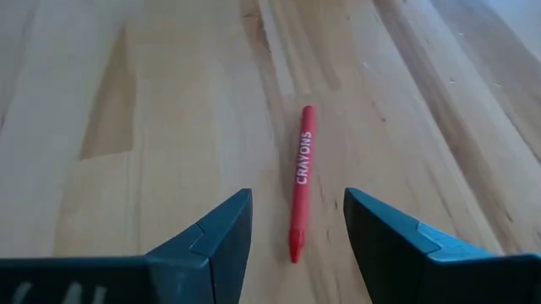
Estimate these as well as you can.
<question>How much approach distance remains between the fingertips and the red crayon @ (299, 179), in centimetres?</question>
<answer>3.3</answer>
